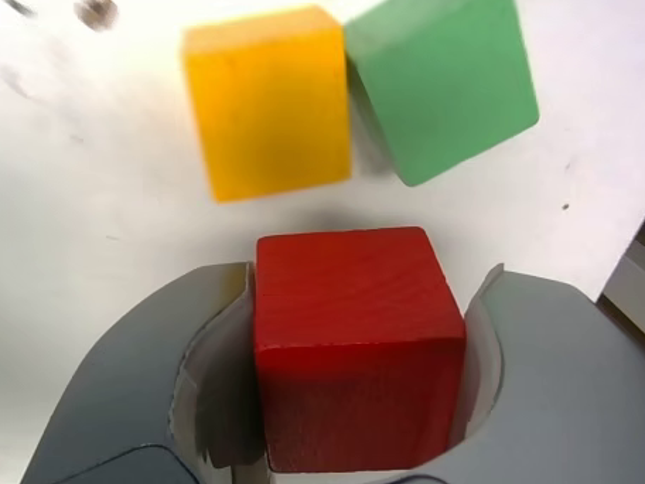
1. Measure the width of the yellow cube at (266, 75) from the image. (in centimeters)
It's about 3.9 cm across.
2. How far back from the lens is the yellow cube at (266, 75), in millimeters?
Roughly 139 mm.
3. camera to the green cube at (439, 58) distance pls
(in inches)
It's roughly 5.5 in from the lens.
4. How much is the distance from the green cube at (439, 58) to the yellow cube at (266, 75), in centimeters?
I'd say 4.5 cm.
